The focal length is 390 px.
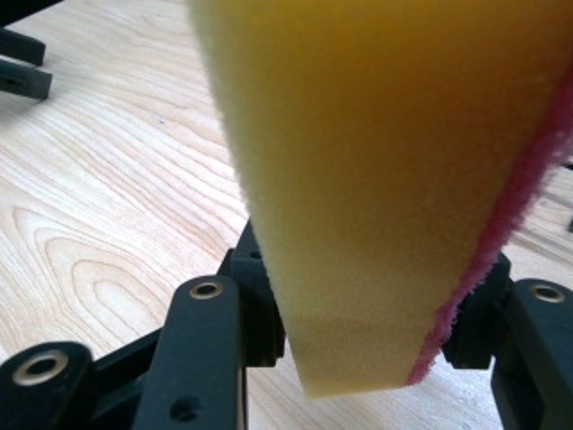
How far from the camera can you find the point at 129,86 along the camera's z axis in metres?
0.34

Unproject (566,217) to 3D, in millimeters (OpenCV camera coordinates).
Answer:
(138, 1, 178)

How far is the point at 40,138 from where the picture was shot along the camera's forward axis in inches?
12.32

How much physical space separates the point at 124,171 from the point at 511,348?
0.25m

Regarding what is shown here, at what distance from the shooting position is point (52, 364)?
0.195 feet

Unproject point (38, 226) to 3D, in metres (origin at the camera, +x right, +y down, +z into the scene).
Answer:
(-0.148, 0.007, 0.246)

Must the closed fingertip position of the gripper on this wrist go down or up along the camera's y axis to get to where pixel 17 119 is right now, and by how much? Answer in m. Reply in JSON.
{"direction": "up", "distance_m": 0.085}

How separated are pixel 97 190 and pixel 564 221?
26.8 centimetres

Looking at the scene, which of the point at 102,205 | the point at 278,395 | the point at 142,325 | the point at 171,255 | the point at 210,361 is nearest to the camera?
the point at 210,361

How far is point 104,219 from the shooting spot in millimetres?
239

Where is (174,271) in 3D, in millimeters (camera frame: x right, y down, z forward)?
(-56, 29, 204)

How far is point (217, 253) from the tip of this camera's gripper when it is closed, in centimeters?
11.0

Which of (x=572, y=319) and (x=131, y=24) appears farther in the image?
(x=131, y=24)

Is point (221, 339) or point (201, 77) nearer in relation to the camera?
point (221, 339)

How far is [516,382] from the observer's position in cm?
6.6

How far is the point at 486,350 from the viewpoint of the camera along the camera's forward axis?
0.254 feet

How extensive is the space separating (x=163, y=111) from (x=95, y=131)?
52 millimetres

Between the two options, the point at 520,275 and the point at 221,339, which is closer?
the point at 221,339

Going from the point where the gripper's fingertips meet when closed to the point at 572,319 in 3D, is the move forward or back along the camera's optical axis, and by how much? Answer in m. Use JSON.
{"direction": "back", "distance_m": 0.050}

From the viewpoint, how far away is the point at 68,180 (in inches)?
10.66

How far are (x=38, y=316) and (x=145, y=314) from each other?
0.06m

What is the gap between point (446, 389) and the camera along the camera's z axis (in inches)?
5.60

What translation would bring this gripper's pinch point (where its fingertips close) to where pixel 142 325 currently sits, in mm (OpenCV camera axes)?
(-85, 45, 76)

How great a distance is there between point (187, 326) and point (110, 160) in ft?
0.80

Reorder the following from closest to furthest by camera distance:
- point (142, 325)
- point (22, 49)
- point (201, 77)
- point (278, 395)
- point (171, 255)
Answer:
1. point (278, 395)
2. point (142, 325)
3. point (171, 255)
4. point (201, 77)
5. point (22, 49)

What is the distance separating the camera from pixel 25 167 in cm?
29.0

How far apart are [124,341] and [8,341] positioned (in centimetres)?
6.0
